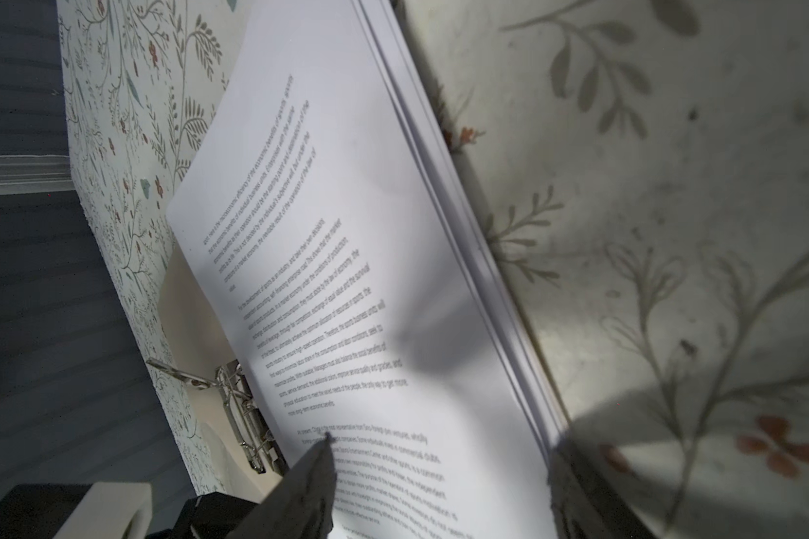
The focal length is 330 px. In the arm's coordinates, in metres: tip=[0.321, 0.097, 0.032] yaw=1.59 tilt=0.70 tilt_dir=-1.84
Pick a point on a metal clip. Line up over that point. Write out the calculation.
Metal clip: at (240, 407)
Spot straight below the gripper: (477, 420)
Gap right in the picture: about -0.201 m
Gap up in the picture: about -0.084 m, ignoring height (the point only appears above the landing spot because of the viewpoint)
Picture right, in the arm's axes = (cos(yaw), sin(yaw)) = (cos(1.59), sin(1.59)) = (-0.019, 1.000)
Picture up, in the arm's axes = (-sin(yaw), cos(yaw)) = (-1.000, -0.019)
Move = gap right * picture right + gap up * picture up = -0.201 * (-0.019, 1.000) + (-0.084) * (-1.000, -0.019) = (0.088, -0.199) m
Goal = tip + move = (0.321, 0.097) + (0.088, -0.199) = (0.409, -0.102) m
Distance to move = sqrt(0.088^2 + (-0.199)^2) = 0.218 m
Lined up before the move (within 0.02 m)? 0.218 >= 0.02, so no
